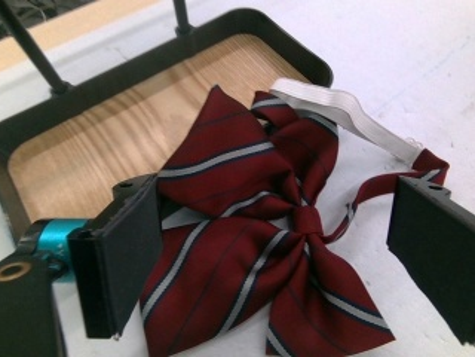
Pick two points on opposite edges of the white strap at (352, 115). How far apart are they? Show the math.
Real size ~ 9.6 cm
Opposite edges: (277, 79), (420, 149)
Apparent size = sqrt((420 - 277)**2 + (149 - 79)**2) = 159 px
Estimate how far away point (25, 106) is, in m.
0.23
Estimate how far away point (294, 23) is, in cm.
26.7
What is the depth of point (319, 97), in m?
0.17
